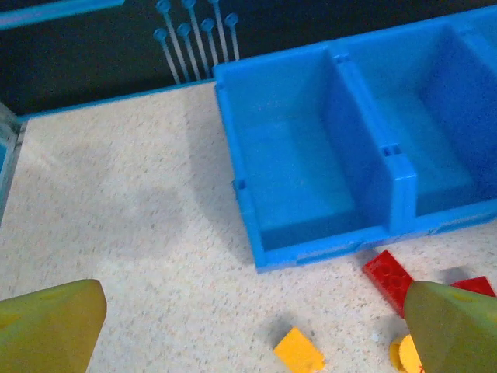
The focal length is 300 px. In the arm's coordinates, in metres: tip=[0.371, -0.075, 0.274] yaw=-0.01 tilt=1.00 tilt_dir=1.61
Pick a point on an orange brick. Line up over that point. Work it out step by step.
Orange brick: at (299, 351)
Spot straight below the gripper: (270, 343)
Error right in the picture ~ 0.028 m
Error up in the picture ~ -0.009 m
Picture right, in the arm's axes = (cos(yaw), sin(yaw)) = (cos(-0.01), sin(-0.01)) = (1.000, -0.010)
Picture up, in the arm's axes = (-sin(yaw), cos(yaw)) = (0.010, 1.000)
Move = error right * picture right + error up * picture up = 0.028 * (1.000, -0.010) + (-0.009) * (0.010, 1.000) = (0.028, -0.009) m
New position = tip + move = (0.371, -0.075) + (0.028, -0.009) = (0.399, -0.084) m
Distance to move = sqrt(0.028**2 + (-0.009)**2) = 0.029 m
Lined up to begin with (within 0.02 m)? 0.029 >= 0.02, so no
